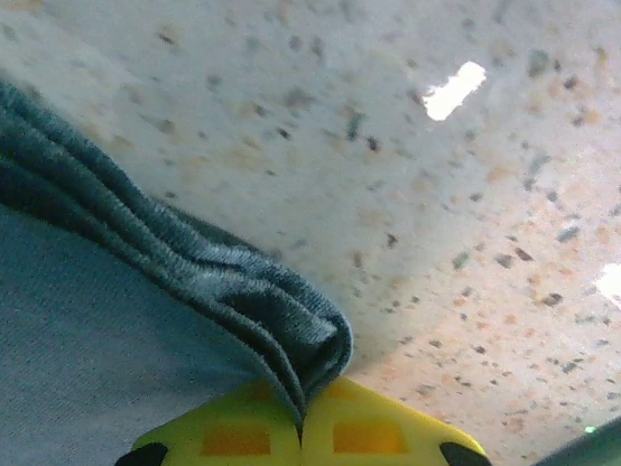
I want to know how far pixel 49,273 is from the camera. Give it in inches.
2.7
I want to know how far pixel 395,356 is from the camera. Give it in inches.
3.7
I want to know how far pixel 272,126 is from the camera. Give it in inches.
2.5
I want to know how far pixel 141,391 is from the camera. Give it in inches.
3.4
I want to know how far pixel 135,280 is from the camera. Give it in inches.
2.8
I want to know how far pixel 617,34 is from the camera. Give it in inches.
2.4
